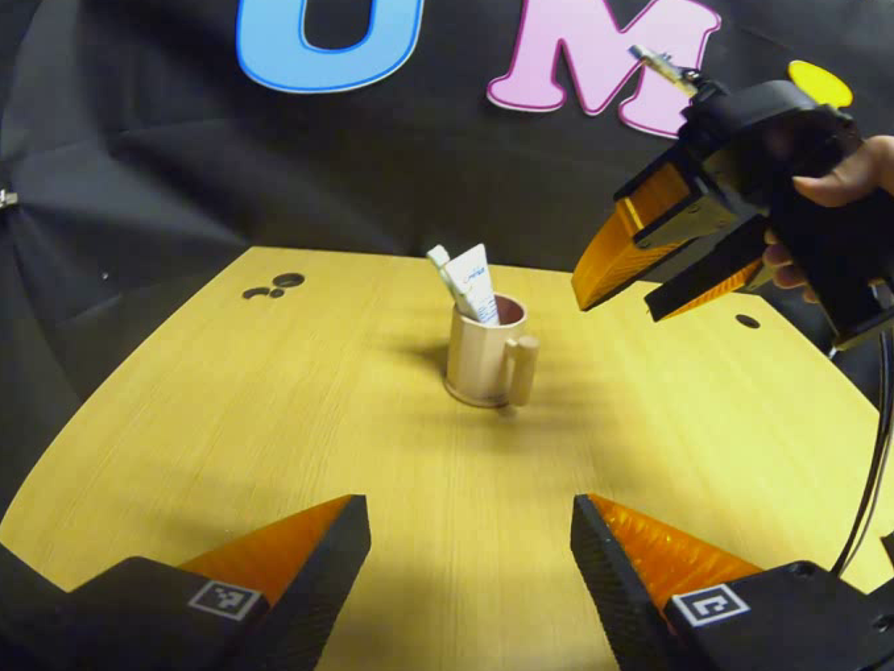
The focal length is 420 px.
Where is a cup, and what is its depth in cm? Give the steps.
Pixel: (492, 350)
Edge pixels: (448, 345), (536, 356)
Size in pixels = √((536 − 448)² + (356 − 345)²) = 89 px
Physical size ≈ 8.6 cm
Depth = focal length × physical size ÷ size in pixels = 420 × 8.6 ÷ 89 = 40.6 cm
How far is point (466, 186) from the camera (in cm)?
66.1
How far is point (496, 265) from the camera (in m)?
0.77
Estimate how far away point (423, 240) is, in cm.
73.1
